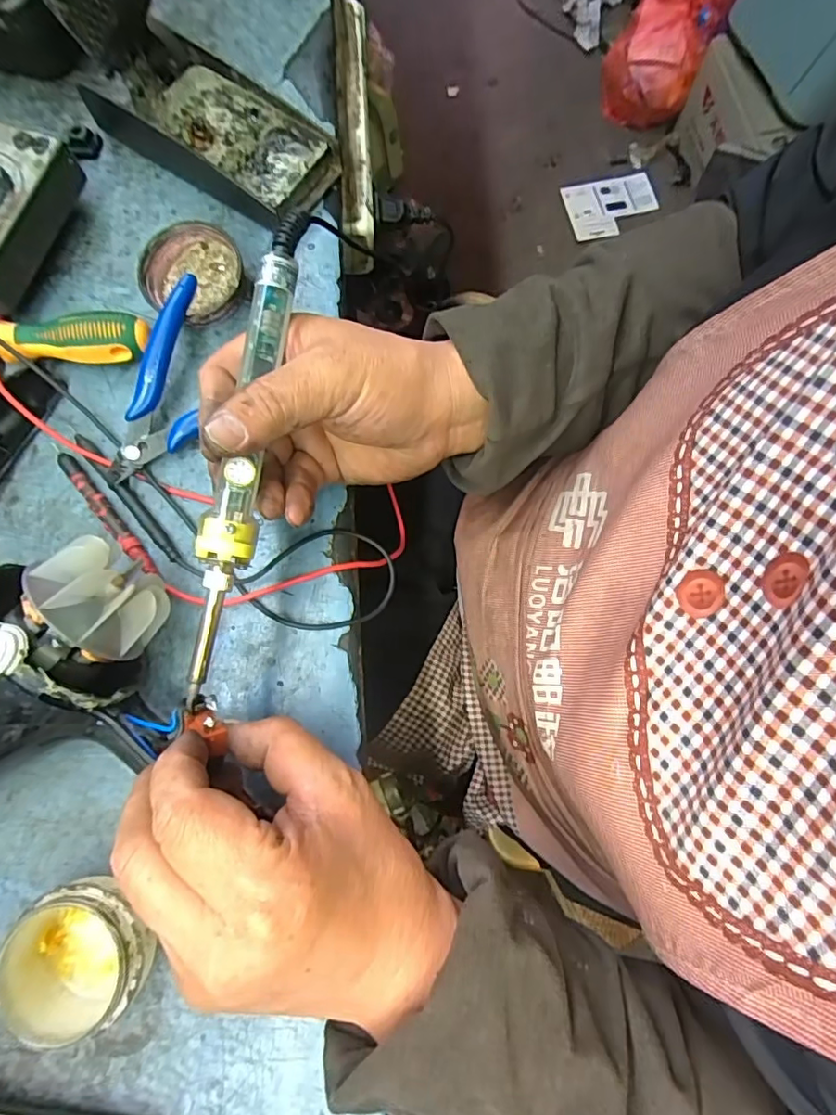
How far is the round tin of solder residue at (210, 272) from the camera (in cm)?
34.3
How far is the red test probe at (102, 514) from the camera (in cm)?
31.8
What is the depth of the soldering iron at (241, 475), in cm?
25.1
